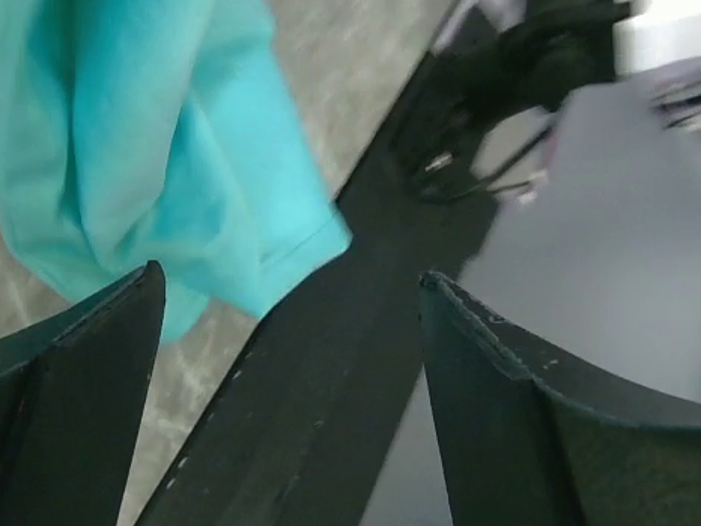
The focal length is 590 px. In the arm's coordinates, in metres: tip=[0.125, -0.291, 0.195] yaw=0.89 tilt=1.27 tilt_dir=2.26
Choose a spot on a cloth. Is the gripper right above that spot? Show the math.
Cloth: pixel (140, 129)
Spot straight below the gripper: (99, 342)
Offset right in the picture ~ -0.022 m (as if seen from straight overhead; perspective puts the point's pixel right of the landing spot)
Offset up in the picture ~ 0.067 m
Picture right, in the arm's axes = (cos(yaw), sin(yaw)) = (cos(0.89), sin(0.89)) = (0.629, 0.777)
Picture up, in the arm's axes = (-sin(yaw), cos(yaw)) = (-0.777, 0.629)
Move = offset right * picture right + offset up * picture up = -0.022 * (0.629, 0.777) + 0.067 * (-0.777, 0.629) = (-0.066, 0.025) m
Target = tip + move = (0.125, -0.291) + (-0.066, 0.025) = (0.059, -0.266) m
Distance to move = sqrt((-0.066)**2 + 0.025**2) = 0.071 m
Lined up (within 0.02 m)? 0.071 >= 0.02, so no
